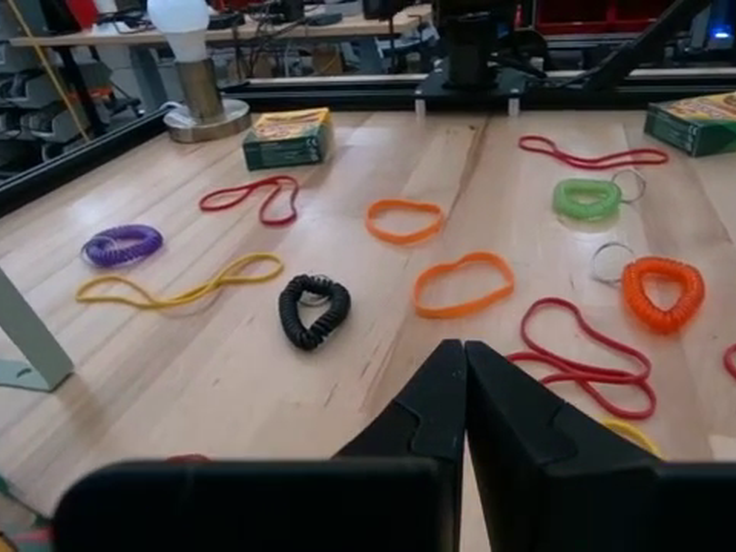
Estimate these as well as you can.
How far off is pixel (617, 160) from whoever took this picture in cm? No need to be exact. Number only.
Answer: 40
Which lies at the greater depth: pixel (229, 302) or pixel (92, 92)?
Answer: pixel (92, 92)
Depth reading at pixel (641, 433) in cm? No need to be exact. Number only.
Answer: 19
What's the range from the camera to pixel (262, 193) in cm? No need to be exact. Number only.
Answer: 44
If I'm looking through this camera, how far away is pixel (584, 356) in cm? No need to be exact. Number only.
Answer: 23
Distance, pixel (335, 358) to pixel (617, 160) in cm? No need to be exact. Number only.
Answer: 31
